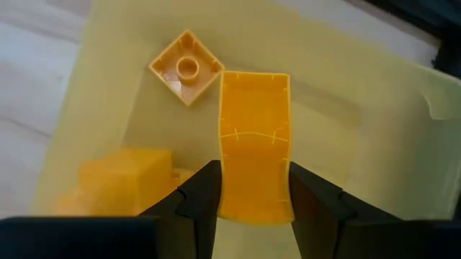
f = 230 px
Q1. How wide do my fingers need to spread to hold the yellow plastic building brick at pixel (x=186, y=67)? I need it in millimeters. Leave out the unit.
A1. 32

